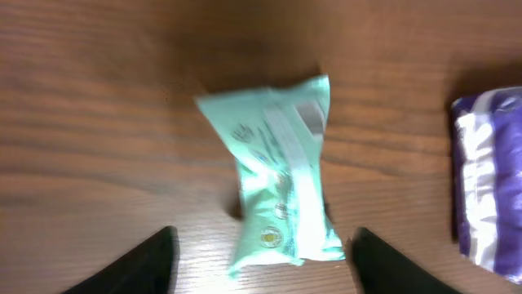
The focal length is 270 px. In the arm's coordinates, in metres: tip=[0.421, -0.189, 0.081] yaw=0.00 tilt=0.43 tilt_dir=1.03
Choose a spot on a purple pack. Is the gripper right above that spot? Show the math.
Purple pack: pixel (488, 111)
Where the gripper would land: (231, 185)
Error right in the image: about 0.173 m
Error up in the image: about 0.052 m
Image right, in the arm's axes = (cos(yaw), sin(yaw)) = (cos(0.00), sin(0.00)) = (1.000, 0.000)
Image up, in the arm's axes = (-sin(yaw), cos(yaw)) = (0.000, 1.000)
Move = error right * image right + error up * image up = 0.173 * (1.000, 0.000) + 0.052 * (0.000, 1.000) = (0.173, 0.052) m
New position = tip + move = (0.421, -0.189) + (0.173, 0.052) = (0.594, -0.137) m
Length of the move = sqrt(0.173^2 + 0.052^2) = 0.181 m
Lined up (within 0.02 m)? 0.181 >= 0.02, so no
